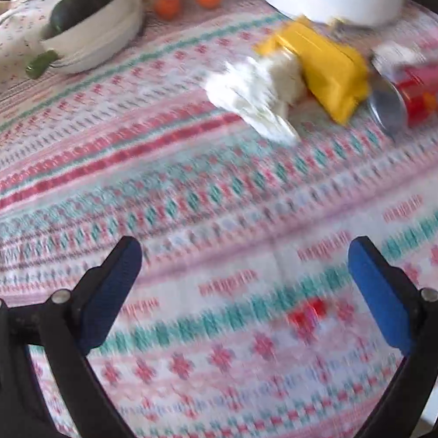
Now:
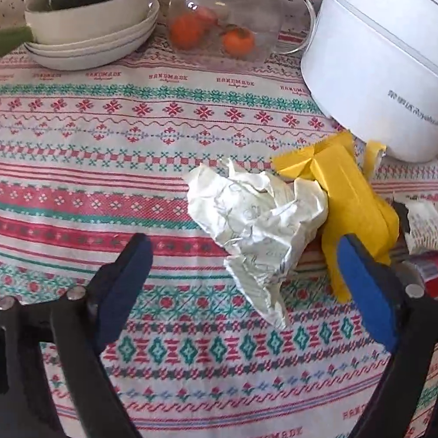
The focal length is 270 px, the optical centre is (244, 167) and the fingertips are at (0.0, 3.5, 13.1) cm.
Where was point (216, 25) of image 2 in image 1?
out of view
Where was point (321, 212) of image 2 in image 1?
[292, 61]
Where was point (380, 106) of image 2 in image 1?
out of view
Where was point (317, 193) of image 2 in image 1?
[286, 53]
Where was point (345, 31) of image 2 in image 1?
out of view
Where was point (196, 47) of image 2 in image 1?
[180, 13]
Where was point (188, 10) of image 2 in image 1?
out of view
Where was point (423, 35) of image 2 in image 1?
out of view
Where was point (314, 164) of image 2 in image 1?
[280, 39]
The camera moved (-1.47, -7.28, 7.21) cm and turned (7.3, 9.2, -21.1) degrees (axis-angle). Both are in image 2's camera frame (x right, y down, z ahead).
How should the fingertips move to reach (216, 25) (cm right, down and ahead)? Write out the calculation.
Match in image 1: out of view, so can't triangulate
Depth by eye ≈ 27.3 cm
Right of the camera ≈ -3.2 cm
Down from the camera ≈ -16.0 cm
Offset = (right, down, depth) - fingertips = (-3.2, -16.0, 27.3) - (0.0, 3.5, 13.1) = (-3.2, -19.5, 14.2) cm
Would closing now pinch that exact spot? no
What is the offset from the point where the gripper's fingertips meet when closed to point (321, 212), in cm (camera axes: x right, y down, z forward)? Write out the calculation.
Match in image 1: (292, 61)
Lens distortion: too large to triangulate
Depth by eye ≈ 14.9 cm
Right of the camera ≈ 4.4 cm
Down from the camera ≈ 2.6 cm
Offset = (right, down, depth) - fingertips = (4.4, 2.6, 14.9) - (0.0, 3.5, 13.1) = (4.4, -0.9, 1.8) cm
Would closing now pinch that exact spot? no
